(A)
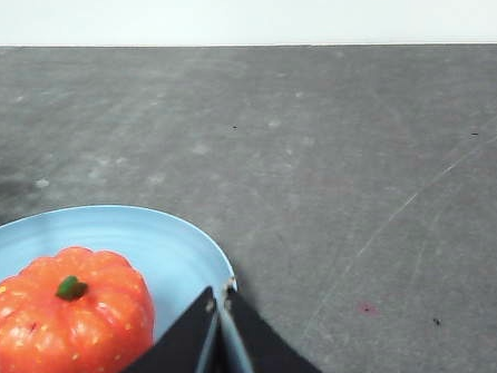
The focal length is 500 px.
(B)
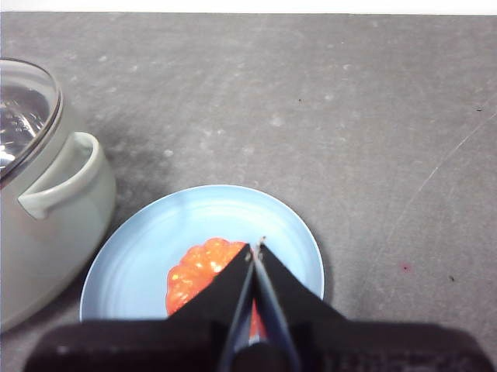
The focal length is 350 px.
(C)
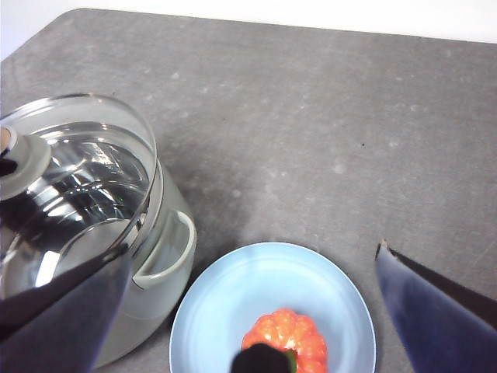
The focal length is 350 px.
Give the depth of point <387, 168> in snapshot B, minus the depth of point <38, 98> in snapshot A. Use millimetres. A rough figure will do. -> -225
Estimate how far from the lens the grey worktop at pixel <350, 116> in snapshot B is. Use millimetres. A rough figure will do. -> 450
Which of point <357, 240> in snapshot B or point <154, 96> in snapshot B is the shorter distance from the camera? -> point <357, 240> in snapshot B
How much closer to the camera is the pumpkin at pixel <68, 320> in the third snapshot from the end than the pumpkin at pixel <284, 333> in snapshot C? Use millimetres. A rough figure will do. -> 93
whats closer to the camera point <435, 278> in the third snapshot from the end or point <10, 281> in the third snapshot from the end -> point <10, 281> in the third snapshot from the end
